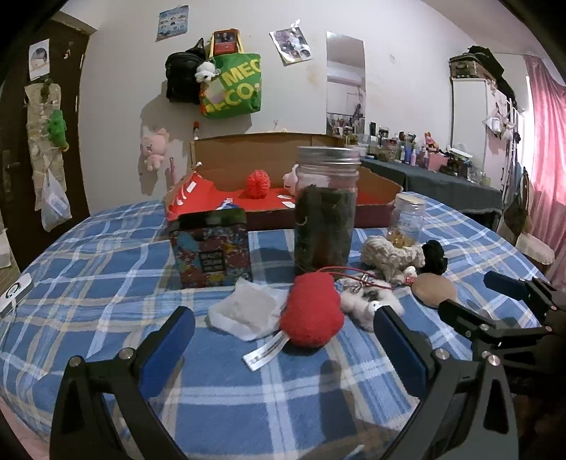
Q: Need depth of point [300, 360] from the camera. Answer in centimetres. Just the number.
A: 13.3
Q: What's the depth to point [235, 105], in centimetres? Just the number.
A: 95.0
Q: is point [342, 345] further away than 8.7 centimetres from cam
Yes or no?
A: yes
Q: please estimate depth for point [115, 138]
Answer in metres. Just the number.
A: 0.982
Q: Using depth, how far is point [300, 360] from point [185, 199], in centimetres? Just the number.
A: 33.0
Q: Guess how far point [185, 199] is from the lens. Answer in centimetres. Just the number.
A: 35.3
